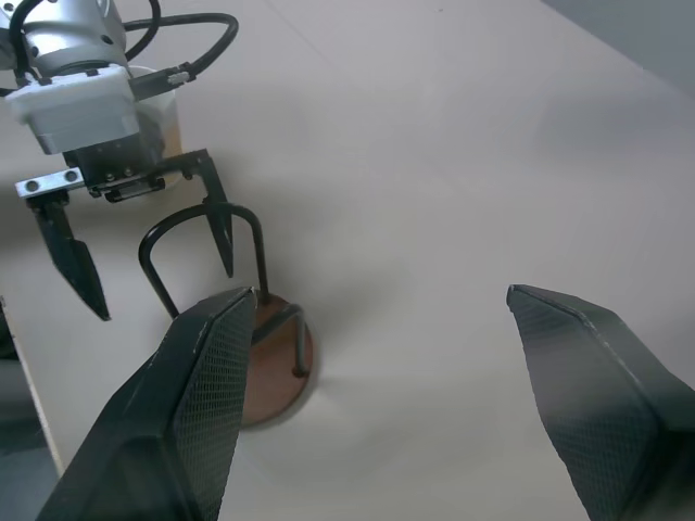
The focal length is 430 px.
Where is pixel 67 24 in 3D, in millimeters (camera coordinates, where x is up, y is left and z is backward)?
(121, 141, -217)

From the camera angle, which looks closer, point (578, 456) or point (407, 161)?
point (578, 456)

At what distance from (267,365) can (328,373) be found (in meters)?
0.044

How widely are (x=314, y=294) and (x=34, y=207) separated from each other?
0.628 ft

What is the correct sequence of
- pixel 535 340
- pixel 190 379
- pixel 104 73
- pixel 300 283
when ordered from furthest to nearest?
pixel 300 283 > pixel 104 73 > pixel 535 340 > pixel 190 379

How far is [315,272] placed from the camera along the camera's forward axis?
350 millimetres

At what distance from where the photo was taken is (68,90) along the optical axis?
6.66 inches

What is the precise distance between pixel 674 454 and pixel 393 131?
0.427 m

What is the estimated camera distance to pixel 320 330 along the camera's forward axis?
32.7 centimetres

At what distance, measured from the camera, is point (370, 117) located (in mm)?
461

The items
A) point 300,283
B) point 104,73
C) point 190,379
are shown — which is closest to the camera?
point 190,379

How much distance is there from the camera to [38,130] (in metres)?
0.173

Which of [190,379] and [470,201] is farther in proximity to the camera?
[470,201]

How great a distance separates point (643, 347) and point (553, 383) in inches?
0.72

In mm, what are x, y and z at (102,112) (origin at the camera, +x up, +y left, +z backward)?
(62, 101, -179)

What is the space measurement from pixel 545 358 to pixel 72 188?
0.251 metres

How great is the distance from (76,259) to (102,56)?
0.110 m

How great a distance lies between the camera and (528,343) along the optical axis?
0.307ft

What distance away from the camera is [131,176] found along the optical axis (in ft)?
0.797

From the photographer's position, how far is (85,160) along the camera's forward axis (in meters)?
0.231

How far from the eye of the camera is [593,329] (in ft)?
0.237

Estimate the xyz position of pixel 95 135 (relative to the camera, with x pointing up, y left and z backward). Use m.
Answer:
(0.054, 0.107, -0.183)

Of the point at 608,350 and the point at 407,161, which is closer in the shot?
the point at 608,350
